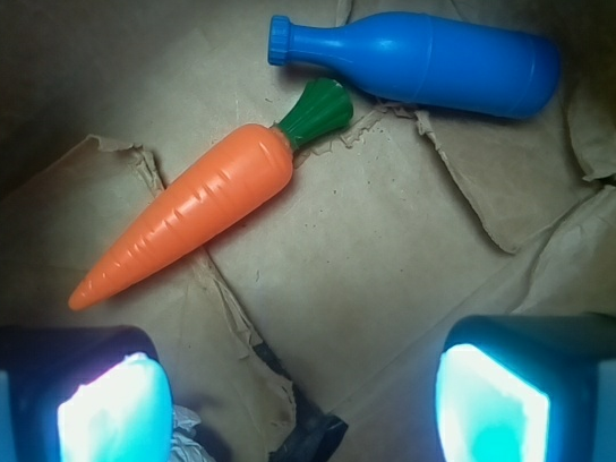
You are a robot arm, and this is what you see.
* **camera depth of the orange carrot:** 132 millimeters.
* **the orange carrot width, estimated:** 26 millimeters.
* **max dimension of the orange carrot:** 127 millimeters.
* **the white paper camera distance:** 123 millimeters.
